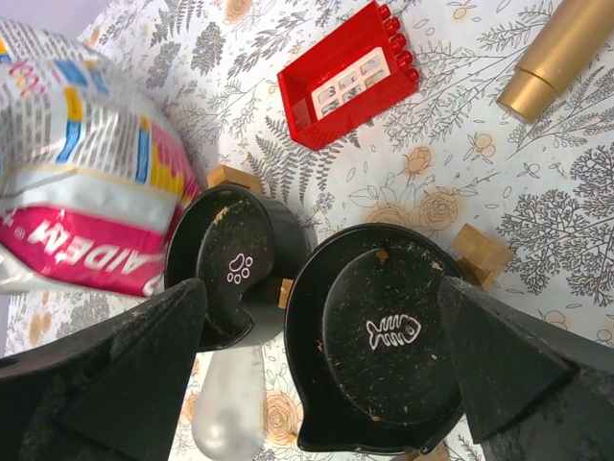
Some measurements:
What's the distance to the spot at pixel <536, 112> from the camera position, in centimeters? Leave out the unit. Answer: 23.1
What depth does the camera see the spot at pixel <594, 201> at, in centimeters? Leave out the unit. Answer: 21.9
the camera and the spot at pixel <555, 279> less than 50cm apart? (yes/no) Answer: Yes.
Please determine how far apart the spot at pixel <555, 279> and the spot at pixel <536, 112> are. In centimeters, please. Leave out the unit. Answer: 9.5
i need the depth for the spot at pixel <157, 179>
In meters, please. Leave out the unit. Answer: 0.367
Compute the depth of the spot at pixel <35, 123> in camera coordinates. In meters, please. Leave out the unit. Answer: 0.313
